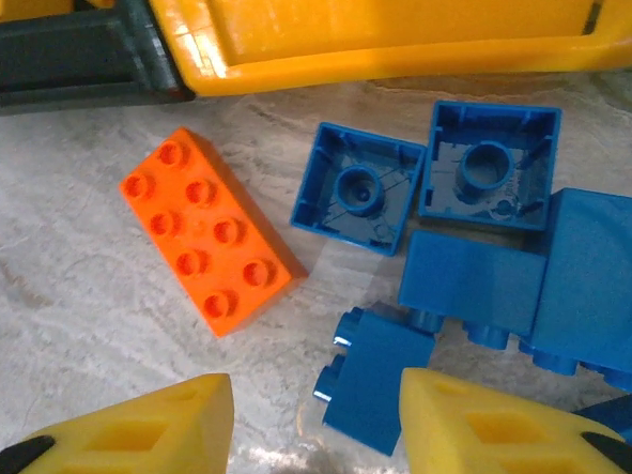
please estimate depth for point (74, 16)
11.9 cm

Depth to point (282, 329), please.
14.4 cm

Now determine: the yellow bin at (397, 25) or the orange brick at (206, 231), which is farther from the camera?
the orange brick

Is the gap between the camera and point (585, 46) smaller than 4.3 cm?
no

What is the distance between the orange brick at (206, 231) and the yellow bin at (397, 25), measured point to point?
8.0 cm

